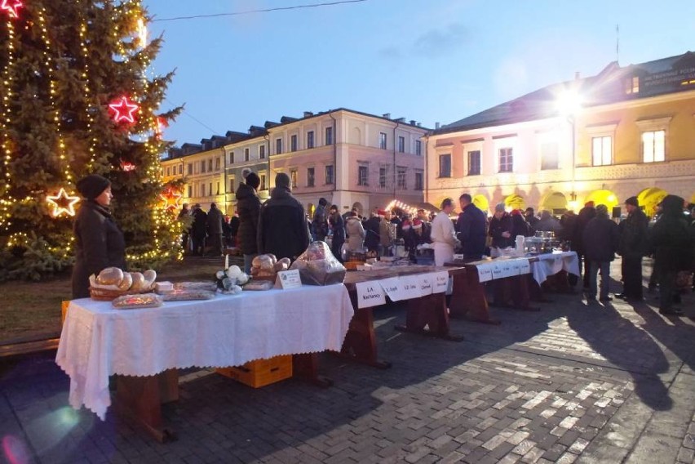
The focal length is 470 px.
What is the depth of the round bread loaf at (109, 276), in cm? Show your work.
Opposite edges: (96, 276), (123, 276)
Actual size ≈ 19.5 cm
Apparent size = 123 - 96 = 27 px
Depth = focal length · actual size / apparent size = 470 · 19.5 / 27 = 339.4 cm
